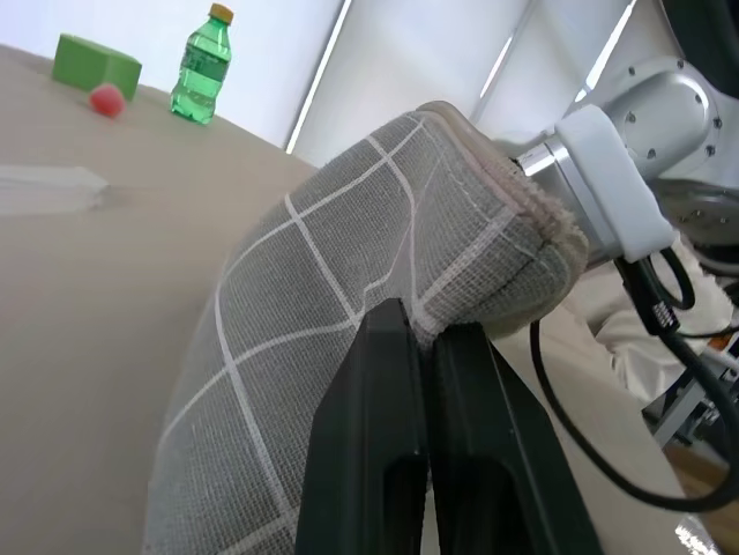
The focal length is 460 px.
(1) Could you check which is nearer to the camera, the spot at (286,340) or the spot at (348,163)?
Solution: When the spot at (286,340) and the spot at (348,163) are compared by distance to the camera, the closer is the spot at (286,340).
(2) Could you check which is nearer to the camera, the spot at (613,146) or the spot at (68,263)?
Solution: When the spot at (613,146) and the spot at (68,263) are compared by distance to the camera, the closer is the spot at (613,146).
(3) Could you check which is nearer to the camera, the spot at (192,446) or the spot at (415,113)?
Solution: When the spot at (192,446) and the spot at (415,113) are compared by distance to the camera, the closer is the spot at (192,446).
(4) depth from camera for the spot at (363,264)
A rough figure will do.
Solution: In camera coordinates, the spot at (363,264) has a depth of 120mm.
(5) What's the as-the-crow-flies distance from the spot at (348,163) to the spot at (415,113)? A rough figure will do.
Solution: Going straight from the spot at (348,163) to the spot at (415,113) covers 25mm.
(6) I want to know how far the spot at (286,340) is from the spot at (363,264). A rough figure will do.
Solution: The Euclidean distance from the spot at (286,340) to the spot at (363,264) measures 28mm.
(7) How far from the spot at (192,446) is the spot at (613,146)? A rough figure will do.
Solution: The spot at (192,446) lies at a distance from the spot at (613,146) of about 130mm.
